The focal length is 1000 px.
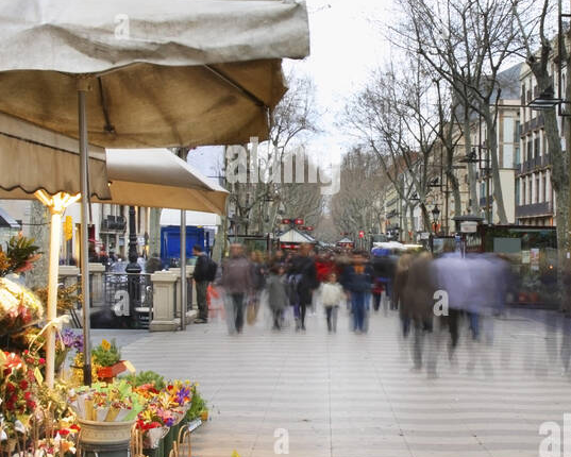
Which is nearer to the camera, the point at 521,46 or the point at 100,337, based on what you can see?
the point at 100,337

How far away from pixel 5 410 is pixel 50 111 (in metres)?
2.06

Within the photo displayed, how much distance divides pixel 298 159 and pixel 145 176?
177ft

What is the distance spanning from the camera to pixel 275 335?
20483 mm

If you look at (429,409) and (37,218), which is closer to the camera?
(429,409)

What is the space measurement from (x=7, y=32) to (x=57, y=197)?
2764mm

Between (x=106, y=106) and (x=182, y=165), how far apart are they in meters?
2.43

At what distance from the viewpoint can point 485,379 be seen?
13511mm

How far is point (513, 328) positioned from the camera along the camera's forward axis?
24831 millimetres

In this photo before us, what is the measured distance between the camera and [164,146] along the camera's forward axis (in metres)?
7.30

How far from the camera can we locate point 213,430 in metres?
9.35

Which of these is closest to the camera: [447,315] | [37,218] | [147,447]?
[147,447]

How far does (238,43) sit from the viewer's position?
4.36 m

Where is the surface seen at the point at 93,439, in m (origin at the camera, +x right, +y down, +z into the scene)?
(-0.96, 1.05, 4.97)

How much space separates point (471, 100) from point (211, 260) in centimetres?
1937

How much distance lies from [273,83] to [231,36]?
1178 millimetres

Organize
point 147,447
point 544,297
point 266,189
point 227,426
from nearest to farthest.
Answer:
point 147,447 → point 227,426 → point 544,297 → point 266,189

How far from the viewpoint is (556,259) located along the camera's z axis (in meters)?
33.6

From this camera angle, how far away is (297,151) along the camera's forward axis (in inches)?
2697

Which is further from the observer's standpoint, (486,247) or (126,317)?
(486,247)

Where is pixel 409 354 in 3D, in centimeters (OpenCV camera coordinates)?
(209, 211, 1678)

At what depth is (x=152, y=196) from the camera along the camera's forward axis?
9.65m

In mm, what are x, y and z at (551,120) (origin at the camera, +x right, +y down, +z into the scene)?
(7670, -3117, 28748)
